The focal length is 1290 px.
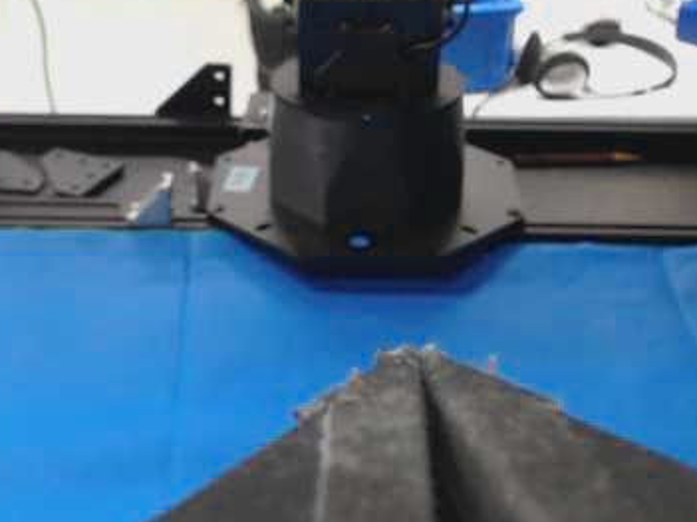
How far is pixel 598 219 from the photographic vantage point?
73.5 cm

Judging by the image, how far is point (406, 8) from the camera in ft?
2.031

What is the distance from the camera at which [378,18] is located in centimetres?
62.2

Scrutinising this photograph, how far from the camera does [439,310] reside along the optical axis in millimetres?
642

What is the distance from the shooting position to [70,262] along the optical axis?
0.679m

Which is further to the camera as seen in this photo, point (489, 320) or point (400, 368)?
point (489, 320)

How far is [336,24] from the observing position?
0.627 metres

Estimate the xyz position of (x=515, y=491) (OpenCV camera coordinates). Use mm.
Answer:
(14, 19, 105)

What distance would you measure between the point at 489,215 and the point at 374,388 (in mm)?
574

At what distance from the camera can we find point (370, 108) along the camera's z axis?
64.9cm

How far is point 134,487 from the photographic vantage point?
0.515 metres

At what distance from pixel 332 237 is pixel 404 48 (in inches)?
4.14

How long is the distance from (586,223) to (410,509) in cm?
64.9

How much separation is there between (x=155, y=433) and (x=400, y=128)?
20.5 centimetres

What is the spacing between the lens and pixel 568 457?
0.359 ft

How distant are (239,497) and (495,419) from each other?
0.108 ft

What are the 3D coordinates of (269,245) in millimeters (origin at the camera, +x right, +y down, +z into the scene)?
(-41, -8, 673)

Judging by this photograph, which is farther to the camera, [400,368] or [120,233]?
[120,233]

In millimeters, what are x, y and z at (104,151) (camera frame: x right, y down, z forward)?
(-156, -70, 827)

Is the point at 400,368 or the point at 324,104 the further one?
the point at 324,104

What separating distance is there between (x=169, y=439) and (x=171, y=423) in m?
0.012
